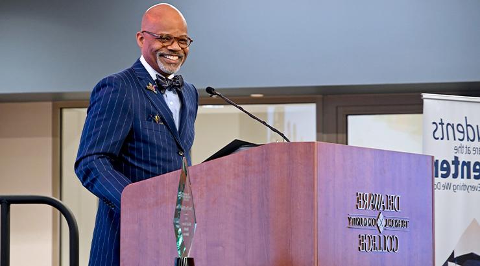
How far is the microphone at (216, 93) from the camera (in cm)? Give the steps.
Edge pixels: (206, 87), (290, 142)
Real span parallel to the image plane ~ 34.8 cm
Span in the image = sqrt((290 - 206)**2 + (142 - 87)**2) = 100 px
Focal length ~ 1530 px
Depth = focal length * real span / span in the image = 1530 * 34.8 / 100 = 532.4 cm
